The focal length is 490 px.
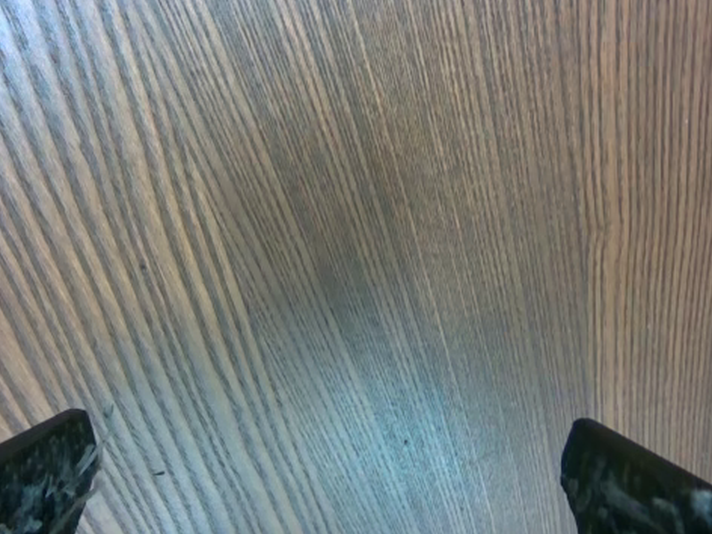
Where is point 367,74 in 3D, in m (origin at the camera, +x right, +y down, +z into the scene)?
(0.003, -0.056, 0.142)

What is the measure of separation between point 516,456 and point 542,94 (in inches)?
5.90

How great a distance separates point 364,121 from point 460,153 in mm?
32

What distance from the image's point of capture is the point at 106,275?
15.7 cm

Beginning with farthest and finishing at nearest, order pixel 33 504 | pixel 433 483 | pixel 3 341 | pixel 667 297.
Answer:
pixel 433 483 → pixel 667 297 → pixel 3 341 → pixel 33 504

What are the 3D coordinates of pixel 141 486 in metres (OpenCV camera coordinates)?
(-0.088, 0.090, 0.197)

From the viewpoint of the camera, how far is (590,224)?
17.2 cm

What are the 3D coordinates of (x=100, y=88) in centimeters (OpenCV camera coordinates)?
(-7.2, -5.0, 13.4)

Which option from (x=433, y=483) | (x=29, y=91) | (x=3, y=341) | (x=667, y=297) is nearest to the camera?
(x=29, y=91)

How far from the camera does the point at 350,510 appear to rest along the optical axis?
0.712ft

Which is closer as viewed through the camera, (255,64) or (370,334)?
(255,64)

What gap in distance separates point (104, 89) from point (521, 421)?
0.20 m

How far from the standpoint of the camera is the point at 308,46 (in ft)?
0.45

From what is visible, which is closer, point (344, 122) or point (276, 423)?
point (344, 122)

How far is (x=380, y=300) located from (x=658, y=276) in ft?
0.34

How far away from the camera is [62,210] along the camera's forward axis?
0.481 ft

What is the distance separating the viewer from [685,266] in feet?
0.61

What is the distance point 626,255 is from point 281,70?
13.6 centimetres

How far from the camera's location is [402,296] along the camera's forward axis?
0.17 m

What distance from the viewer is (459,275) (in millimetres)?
174

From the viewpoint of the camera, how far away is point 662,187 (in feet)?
0.56

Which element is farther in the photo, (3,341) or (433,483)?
(433,483)

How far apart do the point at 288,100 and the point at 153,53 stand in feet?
0.13
